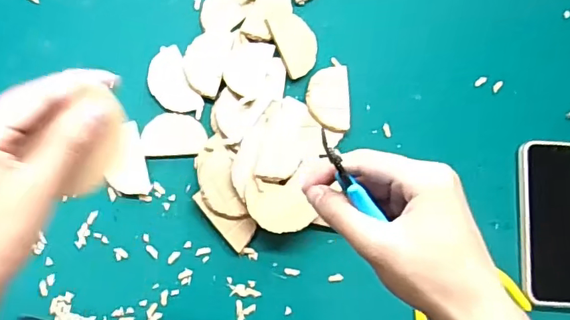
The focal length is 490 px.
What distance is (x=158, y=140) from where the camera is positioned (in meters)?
0.48

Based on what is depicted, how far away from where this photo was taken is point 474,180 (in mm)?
545

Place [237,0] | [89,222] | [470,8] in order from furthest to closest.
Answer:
[470,8]
[237,0]
[89,222]

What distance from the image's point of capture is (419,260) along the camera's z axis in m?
0.26

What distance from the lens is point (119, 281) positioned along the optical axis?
455 millimetres

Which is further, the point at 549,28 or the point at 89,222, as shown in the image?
the point at 549,28

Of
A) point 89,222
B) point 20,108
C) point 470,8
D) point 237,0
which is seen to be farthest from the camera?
point 470,8

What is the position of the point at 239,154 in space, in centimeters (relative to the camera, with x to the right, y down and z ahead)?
(-4.4, -0.5, 46.7)

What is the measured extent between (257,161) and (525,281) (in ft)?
0.97

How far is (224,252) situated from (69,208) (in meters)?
0.16

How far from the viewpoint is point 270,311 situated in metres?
0.48

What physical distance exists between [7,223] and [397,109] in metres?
0.41

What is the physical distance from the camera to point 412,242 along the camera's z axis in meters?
0.26

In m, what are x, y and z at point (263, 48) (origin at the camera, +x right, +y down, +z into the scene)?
(-0.023, -0.115, 0.505)

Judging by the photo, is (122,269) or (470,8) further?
(470,8)

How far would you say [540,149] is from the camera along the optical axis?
545 millimetres

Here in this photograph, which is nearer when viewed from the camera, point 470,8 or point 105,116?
point 105,116

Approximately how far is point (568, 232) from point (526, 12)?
23.8cm

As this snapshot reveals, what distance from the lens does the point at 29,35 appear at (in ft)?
1.55

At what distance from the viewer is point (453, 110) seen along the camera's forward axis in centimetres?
55.3

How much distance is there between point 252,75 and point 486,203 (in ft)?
0.91

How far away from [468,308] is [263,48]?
32.8 cm

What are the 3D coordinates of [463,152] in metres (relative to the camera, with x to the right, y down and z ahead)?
(0.184, -0.008, 0.548)
